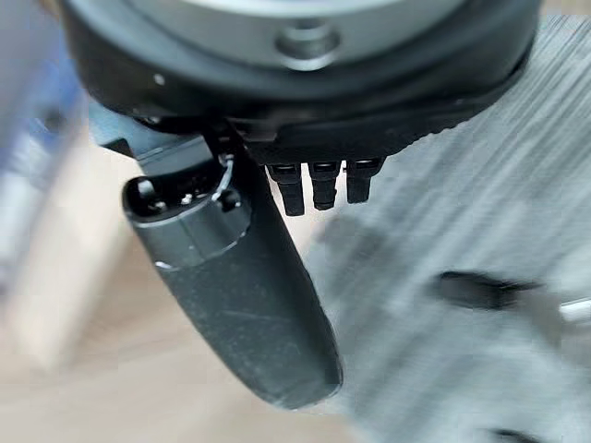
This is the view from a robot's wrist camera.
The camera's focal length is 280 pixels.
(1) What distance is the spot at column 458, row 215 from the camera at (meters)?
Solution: 0.543 meters
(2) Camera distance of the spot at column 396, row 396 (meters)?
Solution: 0.569 meters
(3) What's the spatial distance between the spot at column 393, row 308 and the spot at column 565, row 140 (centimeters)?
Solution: 43.1 centimeters
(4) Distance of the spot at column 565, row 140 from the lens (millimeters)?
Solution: 477 millimeters
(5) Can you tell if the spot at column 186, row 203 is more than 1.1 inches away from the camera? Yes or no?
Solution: yes
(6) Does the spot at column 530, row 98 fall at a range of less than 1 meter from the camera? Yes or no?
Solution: yes
